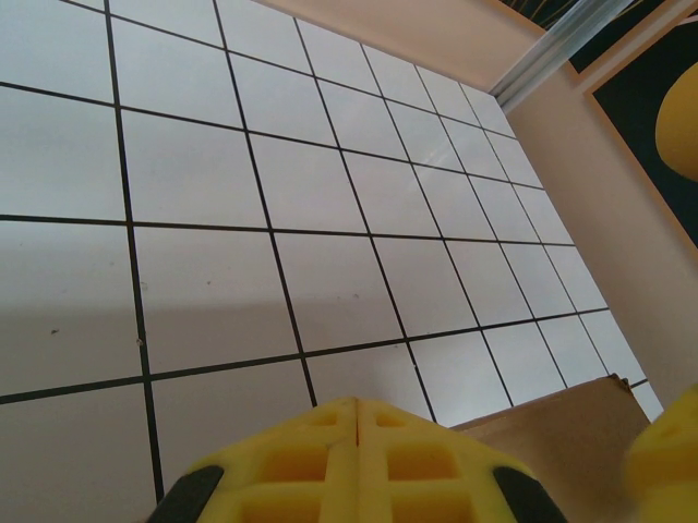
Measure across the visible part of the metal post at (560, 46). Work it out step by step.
Actual span ≈ 5.6 cm
Opposite edges: (548, 32), (570, 57)
Span in the image = sqrt((570 - 548)^2 + (57 - 32)^2) = 33 px
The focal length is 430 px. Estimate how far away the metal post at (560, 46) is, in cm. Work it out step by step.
Distance = focal length * actual span / span in the image = 430 * 5.6 / 33 = 73.0 cm
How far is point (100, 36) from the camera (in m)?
0.332
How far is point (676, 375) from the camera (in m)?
0.577
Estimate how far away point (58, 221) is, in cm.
24.9
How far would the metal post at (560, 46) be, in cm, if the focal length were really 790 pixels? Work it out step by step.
Distance = focal length * actual span / span in the image = 790 * 5.6 / 33 = 134.1 cm
